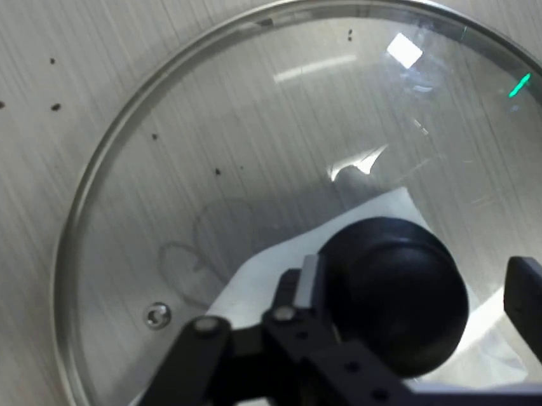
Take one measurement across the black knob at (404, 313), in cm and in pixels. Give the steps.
True span ≈ 5.9 cm
Opposite edges: (361, 221), (431, 371)
Apparent span = √((431 - 361)² + (371 - 221)²) = 166 px
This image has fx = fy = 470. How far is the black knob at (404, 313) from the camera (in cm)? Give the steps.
Depth = focal length · true span / apparent span = 470 · 5.9 / 166 = 16.7 cm
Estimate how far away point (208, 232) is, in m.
0.210
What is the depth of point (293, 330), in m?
0.111
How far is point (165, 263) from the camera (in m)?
0.208
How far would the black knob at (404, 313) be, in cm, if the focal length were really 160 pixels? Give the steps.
Depth = focal length · true span / apparent span = 160 · 5.9 / 166 = 5.7 cm
